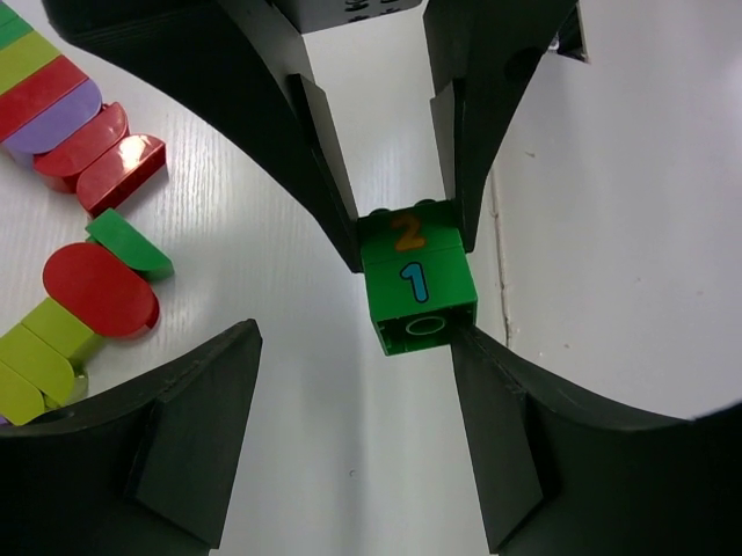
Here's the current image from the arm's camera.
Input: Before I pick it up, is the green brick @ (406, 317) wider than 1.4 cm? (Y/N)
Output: Y
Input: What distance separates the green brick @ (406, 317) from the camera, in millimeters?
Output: approximately 140 mm
